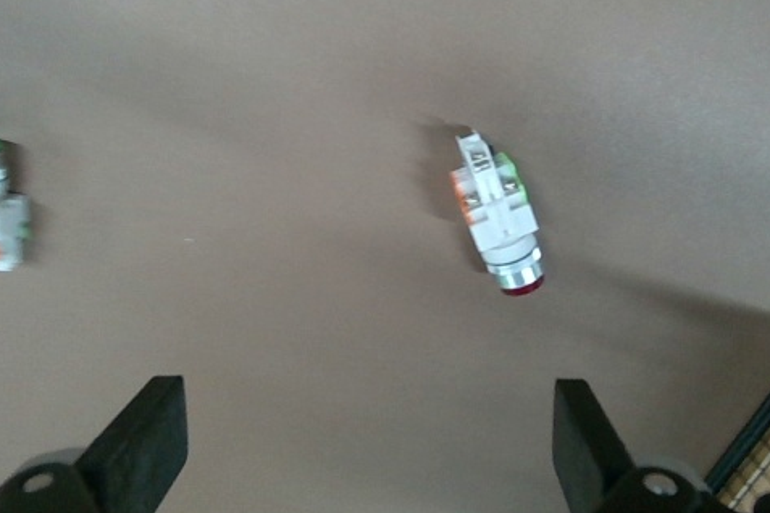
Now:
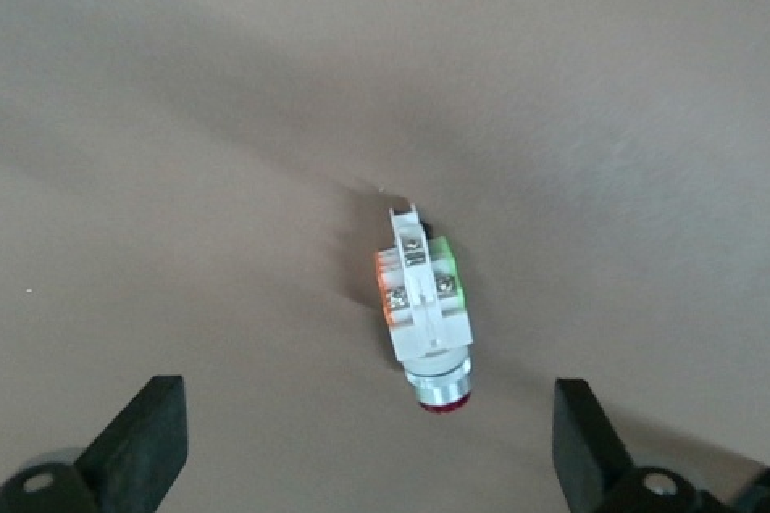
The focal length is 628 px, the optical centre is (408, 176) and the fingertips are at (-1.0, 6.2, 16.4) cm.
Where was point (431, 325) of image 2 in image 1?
[502, 218]
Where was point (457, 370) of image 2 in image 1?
[529, 256]
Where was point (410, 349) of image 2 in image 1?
[488, 240]
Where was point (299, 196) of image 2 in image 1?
[383, 137]
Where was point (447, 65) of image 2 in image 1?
[485, 15]
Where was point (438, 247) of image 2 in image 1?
[499, 159]
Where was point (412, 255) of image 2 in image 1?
[479, 163]
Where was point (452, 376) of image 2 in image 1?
[525, 262]
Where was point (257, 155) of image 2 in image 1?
[346, 108]
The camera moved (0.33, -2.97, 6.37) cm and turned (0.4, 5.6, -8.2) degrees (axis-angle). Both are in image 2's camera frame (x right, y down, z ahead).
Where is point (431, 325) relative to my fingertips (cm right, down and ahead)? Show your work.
Same point in image 1: (502, 218)
Lens distortion: small
Corrected for the turn = (502, 218) rotated by (-0.4, -5.6, 8.2) degrees = (433, 230)
Disparity in y = 230 - 325 = -95 px
Pixels from centre = 230 - 176 = 54 px
Depth = (focal length * move down - pixels from centre * move ahead) / disparity = (628 * (-2.97) - 54 * 6.37) / (-95) = (-1865.16 - 343.98) / (-95) = -2209.14 / (-95) = 23.3 cm
Right of the camera = (x - centre x) * depth / focal length = (431 - 408) * 23.3 / 628 = 0.9 cm
Down from the camera = (y - centre y) * depth / focal length = (325 - 176) * 23.3 / 628 = 5.5 cm
From the fingertips = (right, down, depth) - fingertips = (0.9, 5.5, 23.3) - (-1.0, 6.2, 16.4) = (1.9, -0.7, 6.9) cm
Between the fingers? no
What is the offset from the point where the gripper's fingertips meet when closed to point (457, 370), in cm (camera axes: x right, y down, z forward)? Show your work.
Same point in image 1: (529, 256)
Lens distortion: small
Corrected for the turn = (529, 256) rotated by (-0.4, -5.6, 8.2) degrees = (454, 271)
Disparity in y = 271 - 370 = -99 px
Pixels from centre = 271 - 176 = 95 px
Depth = (focal length * move down - pixels from centre * move ahead) / disparity = (628 * (-2.97) - 95 * 6.37) / (-99) = (-1865.16 - 605.15) / (-99) = -2470.31 / (-99) = 25.0 cm
Right of the camera = (x - centre x) * depth / focal length = (457 - 408) * 25.0 / 628 = 2.0 cm
Down from the camera = (y - centre y) * depth / focal length = (370 - 176) * 25.0 / 628 = 7.7 cm
From the fingertips = (right, down, depth) - fingertips = (2.0, 7.7, 25.0) - (-1.0, 6.2, 16.4) = (3.0, 1.5, 8.6) cm
Between the fingers? no
